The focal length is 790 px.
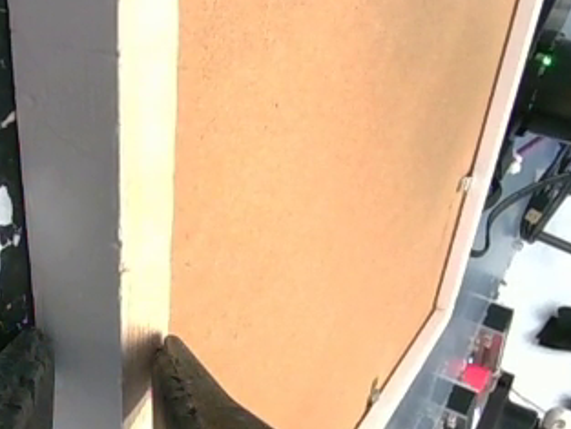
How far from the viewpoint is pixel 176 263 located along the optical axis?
0.572 ft

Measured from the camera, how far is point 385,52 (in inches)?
10.32

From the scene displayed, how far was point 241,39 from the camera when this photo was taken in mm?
171

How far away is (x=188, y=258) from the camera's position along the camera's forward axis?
17.9 centimetres

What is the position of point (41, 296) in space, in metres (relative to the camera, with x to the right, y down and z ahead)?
(-0.044, 0.015, 0.136)

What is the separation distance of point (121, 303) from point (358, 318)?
217 mm

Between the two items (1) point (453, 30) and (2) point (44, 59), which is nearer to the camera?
(2) point (44, 59)

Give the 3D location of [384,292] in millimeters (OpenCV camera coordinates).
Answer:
(42, 35, 367)

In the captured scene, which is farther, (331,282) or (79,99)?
(331,282)

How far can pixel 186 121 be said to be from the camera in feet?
0.524

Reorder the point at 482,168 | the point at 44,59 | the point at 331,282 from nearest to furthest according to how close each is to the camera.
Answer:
1. the point at 44,59
2. the point at 331,282
3. the point at 482,168

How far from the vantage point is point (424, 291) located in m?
0.452

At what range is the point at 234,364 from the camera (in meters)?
0.226

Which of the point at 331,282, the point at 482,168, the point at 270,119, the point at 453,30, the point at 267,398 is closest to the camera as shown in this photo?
the point at 270,119

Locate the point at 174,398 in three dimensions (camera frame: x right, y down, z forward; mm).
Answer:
(-15, 25, 107)

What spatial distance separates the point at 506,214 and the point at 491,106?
1.094 feet

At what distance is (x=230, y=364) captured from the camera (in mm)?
223

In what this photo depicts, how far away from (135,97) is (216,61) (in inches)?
1.93

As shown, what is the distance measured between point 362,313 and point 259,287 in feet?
0.407

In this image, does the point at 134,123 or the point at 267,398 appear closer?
the point at 134,123

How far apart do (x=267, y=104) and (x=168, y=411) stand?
10.3 cm

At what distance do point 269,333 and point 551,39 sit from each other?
0.374 metres

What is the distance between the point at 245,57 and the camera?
175mm
